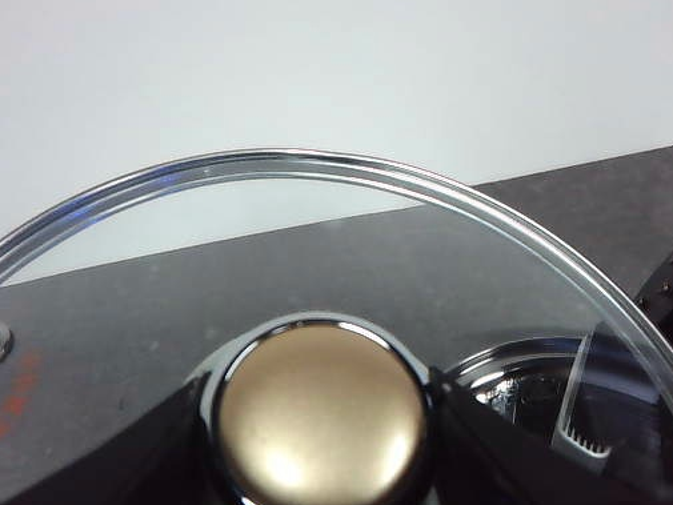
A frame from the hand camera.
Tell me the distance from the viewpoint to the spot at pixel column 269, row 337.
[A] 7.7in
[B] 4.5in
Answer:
B
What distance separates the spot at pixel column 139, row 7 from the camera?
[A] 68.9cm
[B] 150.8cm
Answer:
A
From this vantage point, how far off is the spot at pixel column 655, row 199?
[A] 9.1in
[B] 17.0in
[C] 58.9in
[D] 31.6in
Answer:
D
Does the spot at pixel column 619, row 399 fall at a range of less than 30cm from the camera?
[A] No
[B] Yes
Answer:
B
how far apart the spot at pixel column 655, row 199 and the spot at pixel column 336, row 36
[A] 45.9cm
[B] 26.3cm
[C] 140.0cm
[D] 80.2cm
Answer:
A
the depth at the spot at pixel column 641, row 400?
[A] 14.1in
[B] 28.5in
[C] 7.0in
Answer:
C
